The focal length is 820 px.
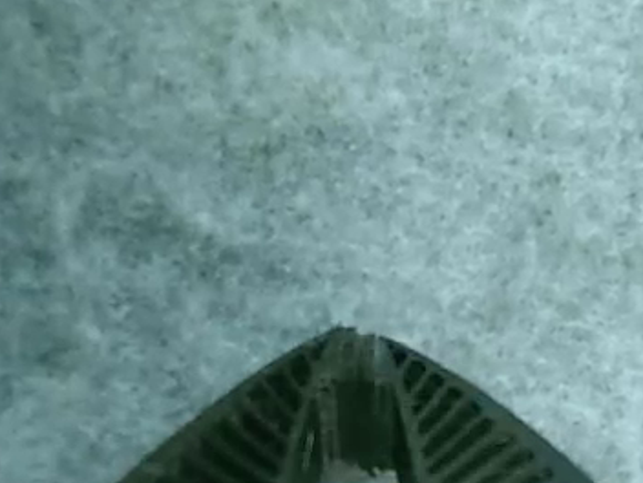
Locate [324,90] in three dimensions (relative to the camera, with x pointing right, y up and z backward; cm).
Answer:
(0.0, 2.3, -12.7)

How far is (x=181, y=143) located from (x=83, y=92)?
0.053ft

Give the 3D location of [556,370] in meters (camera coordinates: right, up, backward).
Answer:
(0.037, -0.020, -0.128)

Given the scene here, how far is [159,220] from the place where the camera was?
5.01 inches

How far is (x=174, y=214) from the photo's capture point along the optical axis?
12.7cm

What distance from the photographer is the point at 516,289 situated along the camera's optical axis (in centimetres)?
12.8

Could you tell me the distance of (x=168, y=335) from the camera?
0.128 m

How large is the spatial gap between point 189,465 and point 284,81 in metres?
0.059

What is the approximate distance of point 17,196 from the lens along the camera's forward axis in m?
0.127

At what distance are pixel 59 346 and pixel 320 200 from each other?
43 millimetres

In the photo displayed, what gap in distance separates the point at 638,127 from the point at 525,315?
3.6cm

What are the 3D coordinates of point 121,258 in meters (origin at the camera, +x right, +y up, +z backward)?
(-0.029, -0.002, -0.127)

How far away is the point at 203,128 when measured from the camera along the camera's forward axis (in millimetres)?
127

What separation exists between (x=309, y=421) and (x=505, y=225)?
45 mm

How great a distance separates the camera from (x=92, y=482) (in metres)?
0.128

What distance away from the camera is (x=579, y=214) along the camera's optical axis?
12.8 centimetres

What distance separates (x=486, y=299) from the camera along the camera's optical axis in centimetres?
12.8
